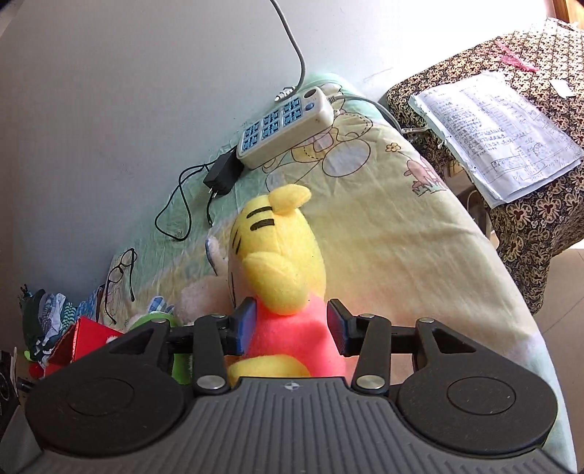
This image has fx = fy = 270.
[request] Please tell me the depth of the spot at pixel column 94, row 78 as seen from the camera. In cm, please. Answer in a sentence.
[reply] Along the camera's viewing axis, the spot at pixel column 94, row 78 is 38.3 cm out.
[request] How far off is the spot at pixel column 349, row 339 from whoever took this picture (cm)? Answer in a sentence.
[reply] The z-distance from the camera to the spot at pixel column 349, row 339 is 9.3 cm.
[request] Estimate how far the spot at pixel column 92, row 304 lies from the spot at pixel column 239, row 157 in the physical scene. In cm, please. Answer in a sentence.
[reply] The Euclidean distance from the spot at pixel column 239, row 157 to the spot at pixel column 92, row 304 measures 70.9 cm.
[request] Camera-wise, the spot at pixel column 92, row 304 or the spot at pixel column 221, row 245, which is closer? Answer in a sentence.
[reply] Between the spot at pixel column 221, row 245 and the spot at pixel column 92, row 304, the nearer to the camera turns out to be the spot at pixel column 221, row 245.
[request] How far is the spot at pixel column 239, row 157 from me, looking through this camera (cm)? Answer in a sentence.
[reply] From where the picture was taken, the spot at pixel column 239, row 157 is about 41.9 cm away.
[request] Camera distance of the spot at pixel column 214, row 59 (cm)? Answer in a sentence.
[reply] The distance between the lens and the spot at pixel column 214, row 59 is 44.2 cm.
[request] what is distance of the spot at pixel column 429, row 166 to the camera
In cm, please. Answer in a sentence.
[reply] The spot at pixel column 429, row 166 has a depth from the camera of 26.3 cm.
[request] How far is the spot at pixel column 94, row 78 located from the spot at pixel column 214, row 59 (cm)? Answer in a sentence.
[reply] distance from the spot at pixel column 94, row 78 to the spot at pixel column 214, row 59 is roughly 26.9 cm
